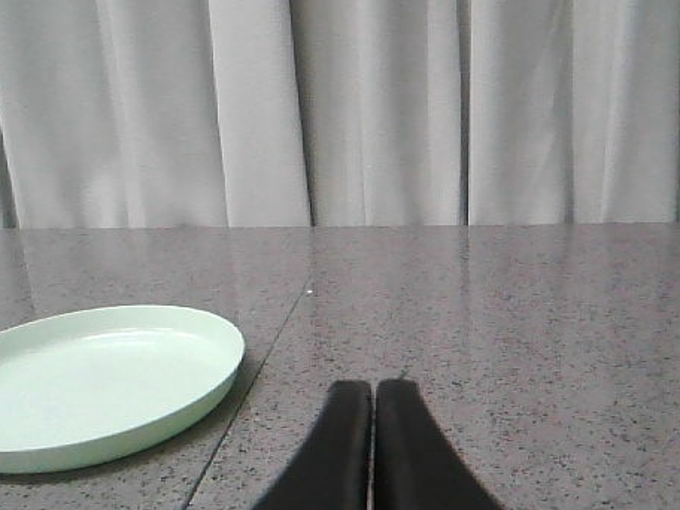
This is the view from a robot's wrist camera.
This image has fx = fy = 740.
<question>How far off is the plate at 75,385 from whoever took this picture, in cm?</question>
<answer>~46.3 cm</answer>
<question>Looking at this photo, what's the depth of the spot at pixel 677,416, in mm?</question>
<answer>~390 mm</answer>
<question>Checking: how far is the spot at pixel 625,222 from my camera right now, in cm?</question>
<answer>~76.7 cm</answer>
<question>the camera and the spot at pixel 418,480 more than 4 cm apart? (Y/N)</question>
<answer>Y</answer>
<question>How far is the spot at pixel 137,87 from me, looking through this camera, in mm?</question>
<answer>~787 mm</answer>
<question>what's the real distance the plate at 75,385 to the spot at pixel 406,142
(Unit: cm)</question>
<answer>~43.9 cm</answer>
